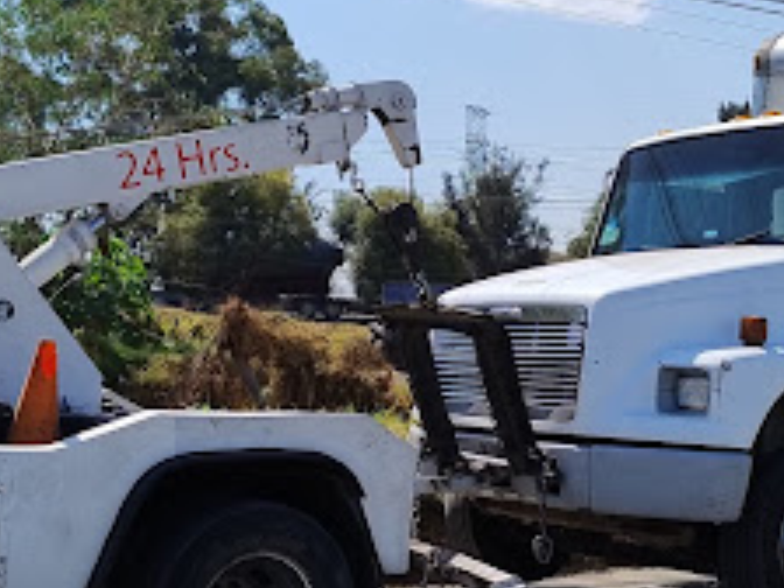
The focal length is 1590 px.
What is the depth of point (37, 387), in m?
5.703
